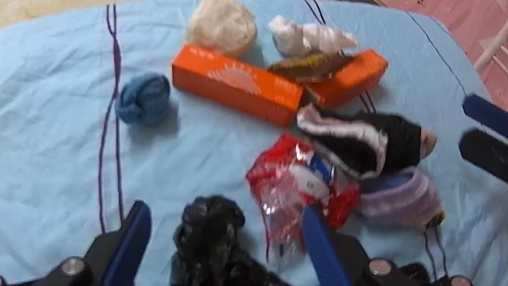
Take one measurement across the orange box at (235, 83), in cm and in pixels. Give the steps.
Real size ~ 3.2 cm
Edges: (227, 105), (243, 63)
Size in the image = sqrt((243 - 227)**2 + (105 - 63)**2) = 45 px
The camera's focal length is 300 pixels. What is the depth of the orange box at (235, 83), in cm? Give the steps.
Distance = focal length * real size / size in the image = 300 * 3.2 / 45 = 21.3 cm
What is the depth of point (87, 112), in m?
0.195
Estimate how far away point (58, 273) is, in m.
0.068
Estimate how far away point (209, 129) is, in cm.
20.0
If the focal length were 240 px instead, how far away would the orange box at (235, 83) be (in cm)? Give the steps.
Distance = focal length * real size / size in the image = 240 * 3.2 / 45 = 17.1 cm
